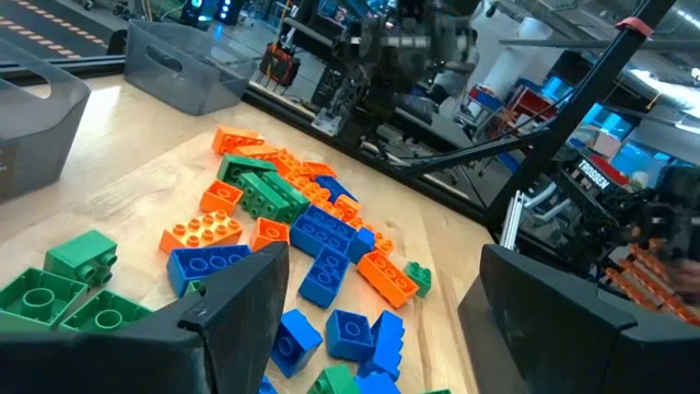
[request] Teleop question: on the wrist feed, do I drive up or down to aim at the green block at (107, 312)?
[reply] down
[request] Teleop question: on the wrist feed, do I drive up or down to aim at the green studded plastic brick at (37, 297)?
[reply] down
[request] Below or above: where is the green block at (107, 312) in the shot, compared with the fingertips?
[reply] Below
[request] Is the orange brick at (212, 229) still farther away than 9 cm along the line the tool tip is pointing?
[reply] Yes
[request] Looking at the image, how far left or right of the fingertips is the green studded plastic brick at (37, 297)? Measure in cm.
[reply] 18.9 to the left
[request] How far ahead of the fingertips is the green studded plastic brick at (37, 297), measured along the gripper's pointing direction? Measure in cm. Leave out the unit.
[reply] 7.1
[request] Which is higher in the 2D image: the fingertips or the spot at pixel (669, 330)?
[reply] The fingertips
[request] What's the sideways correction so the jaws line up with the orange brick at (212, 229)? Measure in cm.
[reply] 13.7 to the left
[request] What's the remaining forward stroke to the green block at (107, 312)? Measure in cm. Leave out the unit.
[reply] 7.5
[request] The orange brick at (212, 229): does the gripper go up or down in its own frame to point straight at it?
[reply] down
